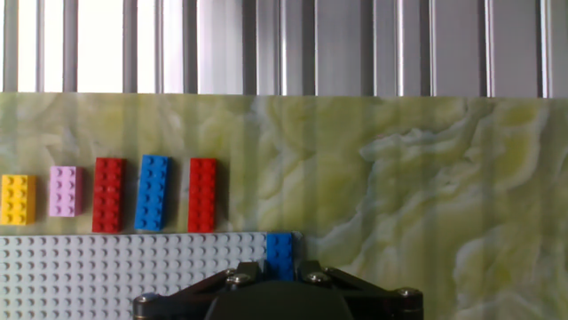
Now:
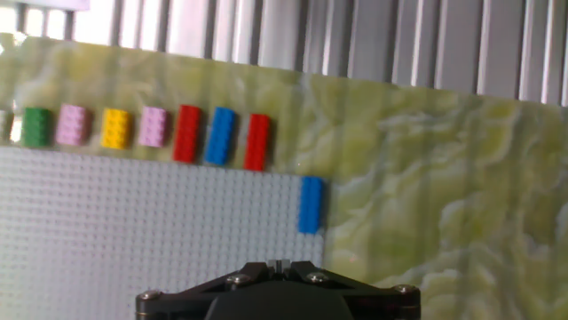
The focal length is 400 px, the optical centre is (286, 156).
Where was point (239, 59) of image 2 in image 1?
[171, 88]
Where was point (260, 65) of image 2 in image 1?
[200, 93]
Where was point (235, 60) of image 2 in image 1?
[166, 91]
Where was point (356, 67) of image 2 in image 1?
[323, 80]
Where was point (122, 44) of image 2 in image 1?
[20, 89]
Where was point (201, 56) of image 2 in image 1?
[122, 91]
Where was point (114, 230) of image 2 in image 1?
out of view
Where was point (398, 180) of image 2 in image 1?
[394, 221]
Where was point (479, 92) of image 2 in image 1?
[490, 95]
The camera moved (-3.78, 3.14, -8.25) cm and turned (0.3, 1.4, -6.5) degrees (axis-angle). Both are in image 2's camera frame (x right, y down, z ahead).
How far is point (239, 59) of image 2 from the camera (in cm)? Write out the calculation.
Same point in image 1: (171, 88)
Lens distortion: small
With the camera's turn undone = (171, 88) rotated by (-0.3, -1.4, 6.5) degrees = (169, 76)
Shift in x = 169 - 239 = -70 px
Pixels from centre = 169 - 286 = -117 px
Depth = (focal length · move right - pixels from centre · move ahead) / shift = (400 · (-3.78) - (-117) · (-8.25)) / (-70) = (-1512 - 965.25) / (-70) = -2477.25 / (-70) = 35.4 cm
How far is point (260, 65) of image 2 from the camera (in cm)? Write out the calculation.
Same point in image 1: (200, 93)
Lens distortion: small
With the camera's turn undone = (200, 93) rotated by (-0.3, -1.4, 6.5) degrees = (197, 85)
Shift in x = 197 - 260 = -63 px
Pixels from centre = 197 - 286 = -89 px
Depth = (focal length · move right - pixels from centre · move ahead) / shift = (400 · (-3.78) - (-89) · (-8.25)) / (-63) = (-1512 - 734.25) / (-63) = -2246.25 / (-63) = 35.7 cm
